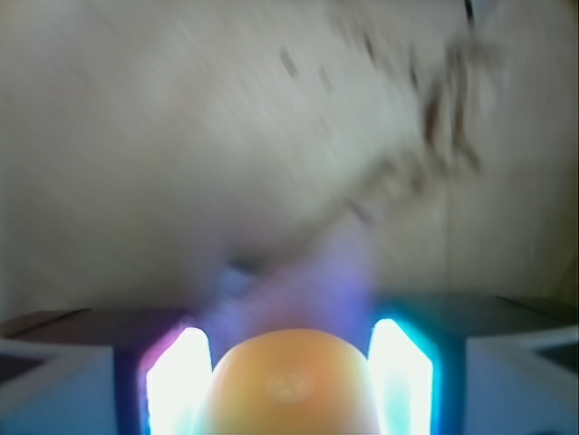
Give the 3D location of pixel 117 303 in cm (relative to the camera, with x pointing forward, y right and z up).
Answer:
(7.1, -3.8, -2.0)

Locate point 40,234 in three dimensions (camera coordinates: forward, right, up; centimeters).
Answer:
(6.8, -5.6, -0.3)

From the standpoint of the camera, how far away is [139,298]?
2.79 inches

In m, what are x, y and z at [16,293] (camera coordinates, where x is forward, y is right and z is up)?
(0.069, -0.065, -0.018)

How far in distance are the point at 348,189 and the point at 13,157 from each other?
7.9cm

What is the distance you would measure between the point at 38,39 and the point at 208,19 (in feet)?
0.130

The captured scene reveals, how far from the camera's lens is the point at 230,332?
72 mm

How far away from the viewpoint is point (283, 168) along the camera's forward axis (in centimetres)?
6.8

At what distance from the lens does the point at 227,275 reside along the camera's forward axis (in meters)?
0.070

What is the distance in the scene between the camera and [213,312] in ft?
0.234

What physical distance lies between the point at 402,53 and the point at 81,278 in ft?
0.299

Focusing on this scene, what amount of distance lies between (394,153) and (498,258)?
37 mm

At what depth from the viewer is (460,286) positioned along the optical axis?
7.1 cm

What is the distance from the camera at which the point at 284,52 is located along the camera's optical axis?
0.064 m

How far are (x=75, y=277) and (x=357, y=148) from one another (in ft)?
0.240

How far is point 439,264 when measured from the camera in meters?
0.070

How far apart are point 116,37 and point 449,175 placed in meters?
0.081

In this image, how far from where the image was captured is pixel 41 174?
66mm
